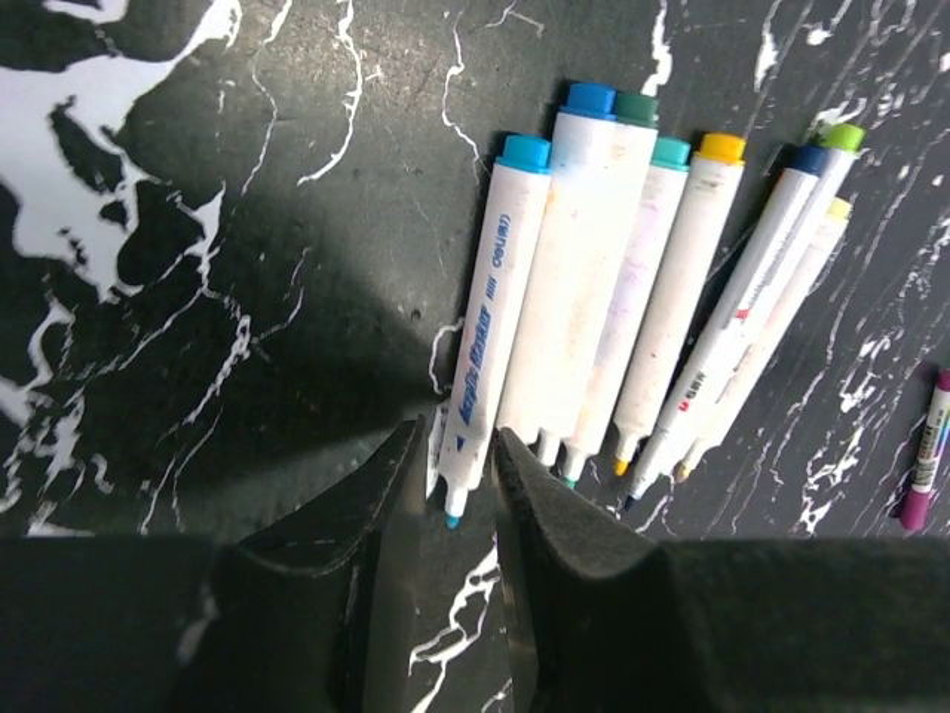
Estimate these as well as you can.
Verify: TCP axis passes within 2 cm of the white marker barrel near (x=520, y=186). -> no
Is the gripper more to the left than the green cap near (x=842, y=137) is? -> yes
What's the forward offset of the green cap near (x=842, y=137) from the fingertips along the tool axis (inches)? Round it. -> 3 in
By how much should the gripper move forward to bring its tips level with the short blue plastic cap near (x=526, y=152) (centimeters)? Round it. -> 3 cm
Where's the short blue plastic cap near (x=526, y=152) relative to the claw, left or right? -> right
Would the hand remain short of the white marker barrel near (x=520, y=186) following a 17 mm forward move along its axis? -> yes
